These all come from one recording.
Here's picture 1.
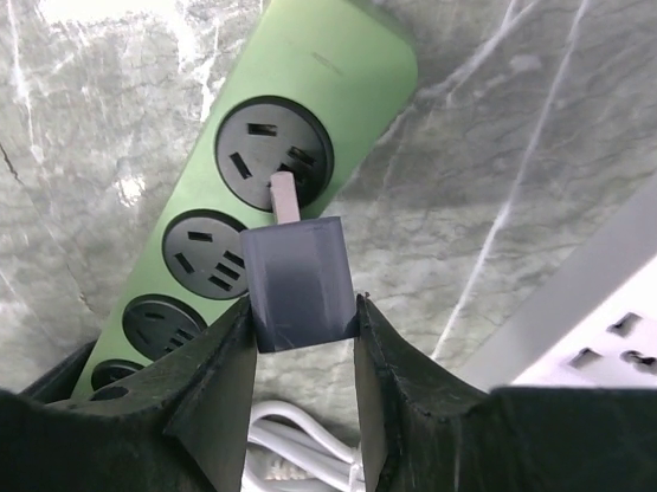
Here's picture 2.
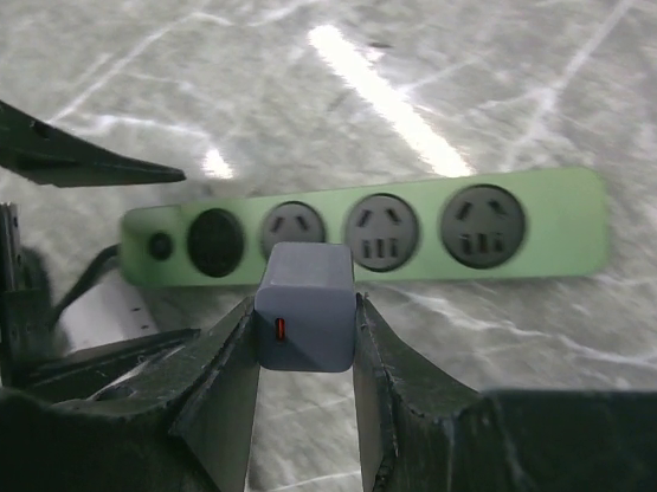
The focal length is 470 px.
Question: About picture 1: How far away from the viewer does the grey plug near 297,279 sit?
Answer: 13.0cm

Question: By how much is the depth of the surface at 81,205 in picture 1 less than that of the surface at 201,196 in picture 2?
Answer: 9.1cm

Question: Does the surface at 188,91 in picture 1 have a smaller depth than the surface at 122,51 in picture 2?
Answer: Yes

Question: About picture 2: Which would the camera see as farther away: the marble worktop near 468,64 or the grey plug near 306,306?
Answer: The marble worktop

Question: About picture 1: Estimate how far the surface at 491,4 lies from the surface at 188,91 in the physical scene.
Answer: 10.3cm

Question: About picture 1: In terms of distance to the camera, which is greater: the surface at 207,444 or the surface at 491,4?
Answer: The surface at 491,4

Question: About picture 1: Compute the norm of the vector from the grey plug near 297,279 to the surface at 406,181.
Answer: 6.6cm

